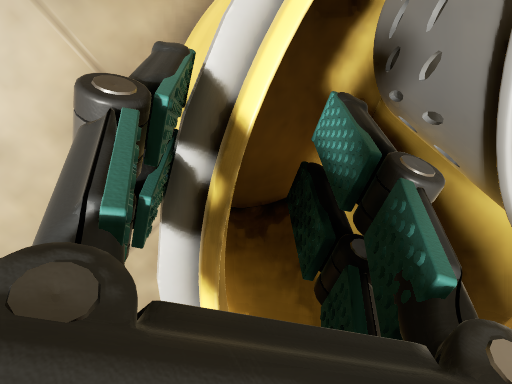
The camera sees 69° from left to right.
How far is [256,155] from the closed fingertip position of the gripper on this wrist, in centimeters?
28.9

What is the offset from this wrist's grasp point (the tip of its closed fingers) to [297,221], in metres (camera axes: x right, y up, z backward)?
(0.019, -0.023, -0.010)

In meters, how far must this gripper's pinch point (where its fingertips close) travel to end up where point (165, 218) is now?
0.038

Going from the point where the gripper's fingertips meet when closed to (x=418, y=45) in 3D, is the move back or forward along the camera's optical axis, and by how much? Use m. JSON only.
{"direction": "forward", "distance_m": 0.064}

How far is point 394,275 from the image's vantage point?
2.98 inches

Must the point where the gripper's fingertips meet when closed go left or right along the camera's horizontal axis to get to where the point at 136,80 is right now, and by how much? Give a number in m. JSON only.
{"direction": "left", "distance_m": 0.025}

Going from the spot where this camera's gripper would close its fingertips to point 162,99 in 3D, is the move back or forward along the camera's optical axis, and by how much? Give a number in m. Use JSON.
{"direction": "back", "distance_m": 0.042}

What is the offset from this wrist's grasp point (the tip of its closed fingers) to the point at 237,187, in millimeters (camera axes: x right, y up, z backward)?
(-18, -7, -293)

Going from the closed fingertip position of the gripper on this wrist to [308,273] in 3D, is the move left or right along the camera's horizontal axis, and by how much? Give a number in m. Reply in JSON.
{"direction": "right", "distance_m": 0.020}

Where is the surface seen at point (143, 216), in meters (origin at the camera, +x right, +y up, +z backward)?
(-0.032, -0.007, -0.106)

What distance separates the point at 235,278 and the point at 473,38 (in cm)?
20.4

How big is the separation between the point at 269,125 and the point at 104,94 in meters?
0.341

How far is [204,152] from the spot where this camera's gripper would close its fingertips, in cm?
1.5

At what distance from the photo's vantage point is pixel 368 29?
415mm

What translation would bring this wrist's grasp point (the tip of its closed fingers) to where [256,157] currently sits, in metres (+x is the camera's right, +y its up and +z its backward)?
(0.004, 0.026, -0.289)

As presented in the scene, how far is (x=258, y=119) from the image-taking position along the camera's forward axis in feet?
1.321

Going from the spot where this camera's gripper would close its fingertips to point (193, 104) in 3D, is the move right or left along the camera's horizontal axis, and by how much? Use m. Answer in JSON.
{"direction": "left", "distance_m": 0.018}

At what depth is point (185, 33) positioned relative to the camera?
1.148 feet

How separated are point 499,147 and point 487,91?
0.081ft

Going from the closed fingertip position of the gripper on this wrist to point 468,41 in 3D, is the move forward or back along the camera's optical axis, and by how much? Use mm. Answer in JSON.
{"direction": "forward", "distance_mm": 24}
